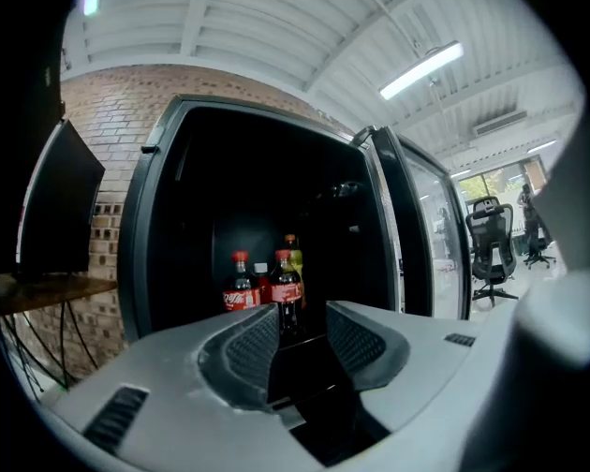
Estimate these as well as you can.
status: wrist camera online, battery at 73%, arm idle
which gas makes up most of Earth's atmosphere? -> Nitrogen
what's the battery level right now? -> 73%
In terms of depth, which comes first from the camera: the spot at (361, 154) or the spot at (398, 280)? Tell me briefly. -> The spot at (398, 280) is closer.
What is the true 3D distance from the spot at (415, 201) to the dark plastic soda bottle located at (286, 288)? (in cm) Tell me briefly. -> Just about 26.1 cm.
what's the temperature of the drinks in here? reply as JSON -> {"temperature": null, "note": "can't tell from a photo"}
Can you tell how far the dark plastic soda bottle located at (286, 288) is from the camera? (in cm) Tell me briefly. -> Somewhere near 24.1 cm.
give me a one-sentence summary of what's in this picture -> A gripper is facing an open, dark-lined cabinet or fridge with a few bottles inside, in an office-like room with a brick wall and desk chairs.
How far are the spot at (398, 280) and the spot at (286, 266) from each other? (in cm) Tell me briefly. -> Close to 20.5 cm.
